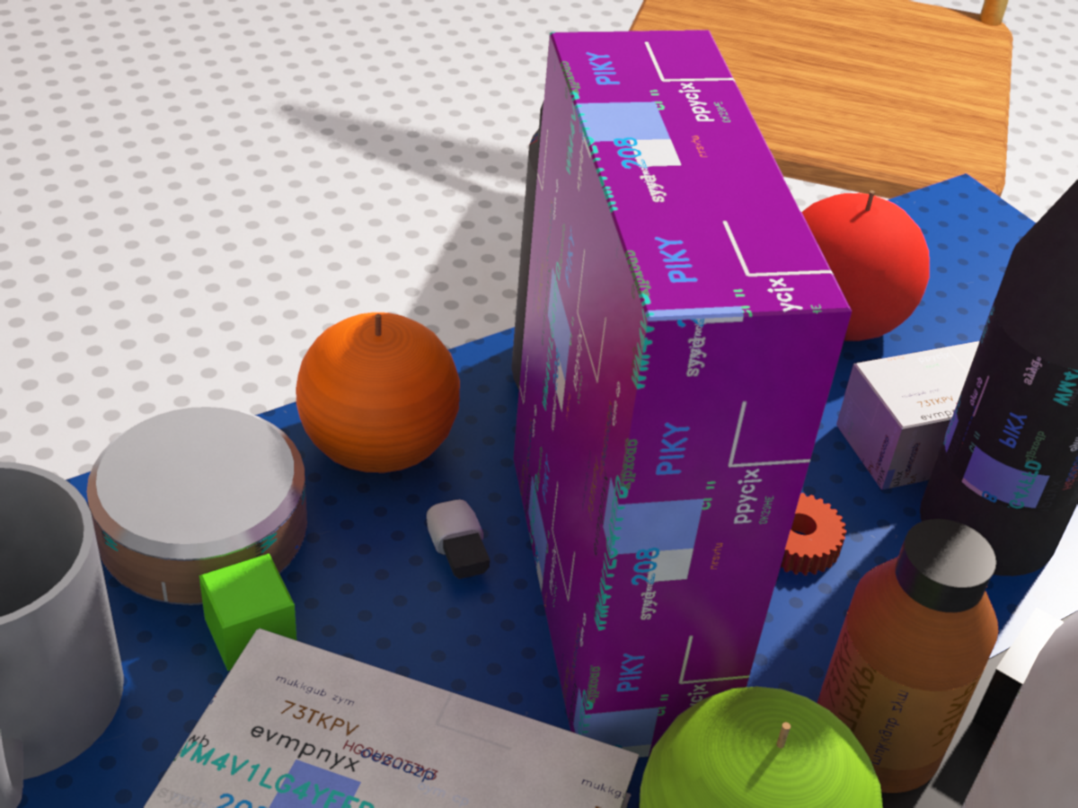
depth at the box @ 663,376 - 15.7 inches
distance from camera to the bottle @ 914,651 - 18.7 inches
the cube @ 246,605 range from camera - 21.0 inches
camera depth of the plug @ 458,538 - 23.1 inches
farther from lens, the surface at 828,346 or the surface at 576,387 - the surface at 576,387
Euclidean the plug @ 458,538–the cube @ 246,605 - 3.8 inches
